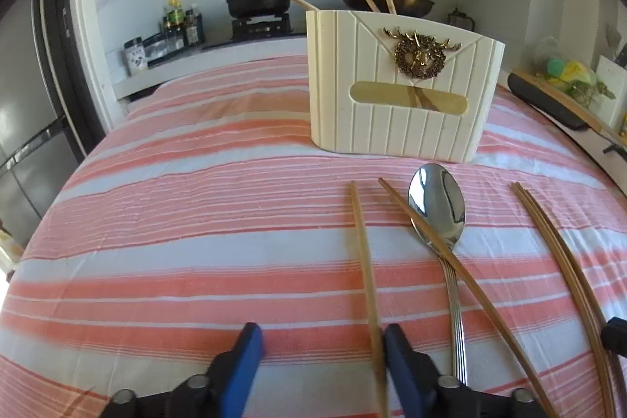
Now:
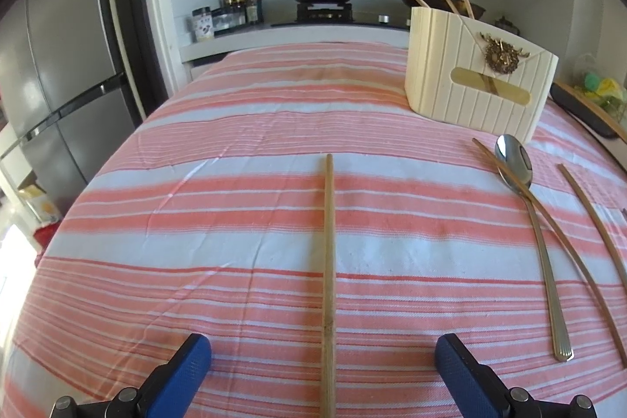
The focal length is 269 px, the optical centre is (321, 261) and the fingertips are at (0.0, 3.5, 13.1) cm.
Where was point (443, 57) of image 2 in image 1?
[336, 70]
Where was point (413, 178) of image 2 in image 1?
[275, 265]
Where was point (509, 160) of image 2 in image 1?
[429, 204]
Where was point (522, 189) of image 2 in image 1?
[441, 250]
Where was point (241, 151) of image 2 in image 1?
[114, 240]
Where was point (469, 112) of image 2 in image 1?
[383, 137]
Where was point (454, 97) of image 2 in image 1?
[359, 120]
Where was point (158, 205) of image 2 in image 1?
[52, 309]
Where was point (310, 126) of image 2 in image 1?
[183, 194]
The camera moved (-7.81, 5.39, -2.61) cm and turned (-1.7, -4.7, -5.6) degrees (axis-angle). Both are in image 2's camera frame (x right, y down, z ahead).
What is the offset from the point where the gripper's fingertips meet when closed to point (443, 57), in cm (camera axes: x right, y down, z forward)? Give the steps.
Same point in image 1: (336, 70)
Lens distortion: too large to triangulate
Depth by eye ≈ 18.0 cm
Right of the camera ≈ 11.6 cm
Down from the camera ≈ -19.4 cm
Offset = (right, down, depth) − fingertips = (11.6, -19.4, 18.0) − (0.0, 3.5, 13.1) = (11.6, -22.9, 4.9) cm
Would closing now pinch that exact spot? no
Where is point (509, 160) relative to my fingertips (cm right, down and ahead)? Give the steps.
Same point in image 1: (429, 204)
Lens distortion: too large to triangulate
Depth by eye ≈ 17.6 cm
Right of the camera ≈ 16.2 cm
Down from the camera ≈ -8.7 cm
Offset = (right, down, depth) − fingertips = (16.2, -8.7, 17.6) − (0.0, 3.5, 13.1) = (16.2, -12.2, 4.5) cm
Would closing now pinch that exact spot? no
